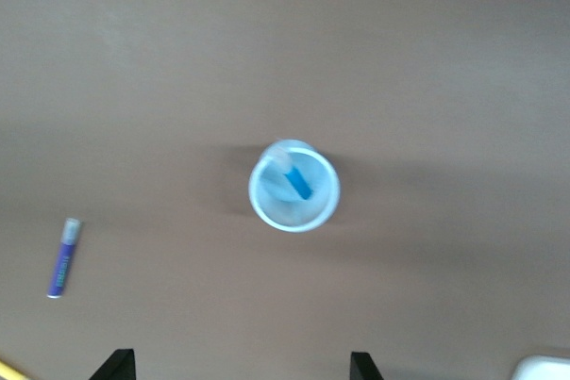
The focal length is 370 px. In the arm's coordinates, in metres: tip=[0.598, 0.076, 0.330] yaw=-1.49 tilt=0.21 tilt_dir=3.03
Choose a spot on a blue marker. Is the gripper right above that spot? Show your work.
Blue marker: at (281, 157)
Going straight down, the gripper lands at: (267, 207)
Error right in the picture ~ 0.015 m
Error up in the picture ~ 0.058 m
Picture right, in the arm's axes = (cos(yaw), sin(yaw)) = (cos(-1.49), sin(-1.49)) = (0.081, -0.997)
Picture up, in the arm's axes = (-sin(yaw), cos(yaw)) = (0.997, 0.081)
Move = error right * picture right + error up * picture up = 0.015 * (0.081, -0.997) + 0.058 * (0.997, 0.081) = (0.059, -0.010) m
Target = tip + move = (0.598, 0.076) + (0.059, -0.010) = (0.657, 0.066) m
Length of the move = sqrt(0.059**2 + (-0.010)**2) = 0.060 m
Lined up (within 0.02 m)? 0.060 >= 0.02, so no
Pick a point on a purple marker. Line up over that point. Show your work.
Purple marker: at (72, 225)
Going straight down, the gripper lands at: (267, 207)
Error right in the picture ~ -0.273 m
Error up in the picture ~ -0.046 m
Picture right, in the arm's axes = (cos(yaw), sin(yaw)) = (cos(-1.49), sin(-1.49)) = (0.081, -0.997)
Picture up, in the arm's axes = (-sin(yaw), cos(yaw)) = (0.997, 0.081)
Move = error right * picture right + error up * picture up = -0.273 * (0.081, -0.997) + (-0.046) * (0.997, 0.081) = (-0.068, 0.268) m
Target = tip + move = (0.598, 0.076) + (-0.068, 0.268) = (0.530, 0.344) m
Length of the move = sqrt((-0.068)**2 + 0.268**2) = 0.276 m
Lined up before moving (within 0.02 m)? 0.276 >= 0.02, so no
